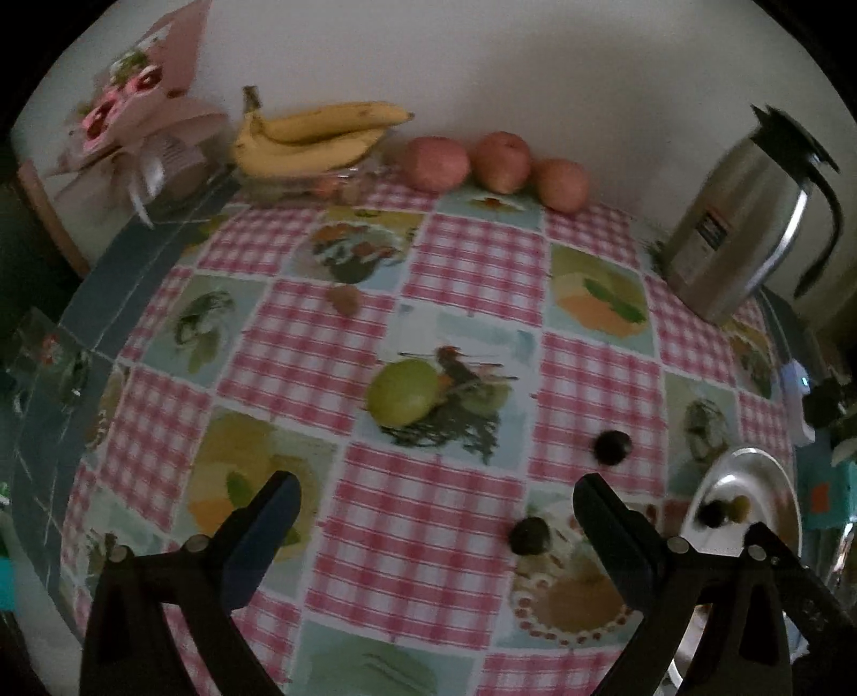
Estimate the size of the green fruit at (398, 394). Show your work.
Actual size ≈ 5.0 cm
Edge pixels: (368, 409), (437, 375)
Size in pixels = √((437 − 368)² + (409 − 375)²) = 77 px
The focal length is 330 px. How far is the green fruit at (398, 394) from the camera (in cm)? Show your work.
Distance = focal length × actual size ÷ size in pixels = 330 × 5.0 ÷ 77 = 21.4 cm
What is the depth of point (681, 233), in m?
0.272
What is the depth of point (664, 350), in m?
0.260
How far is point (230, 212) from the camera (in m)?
0.329
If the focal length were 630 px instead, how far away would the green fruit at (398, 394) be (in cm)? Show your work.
Distance = focal length × actual size ÷ size in pixels = 630 × 5.0 ÷ 77 = 40.9 cm
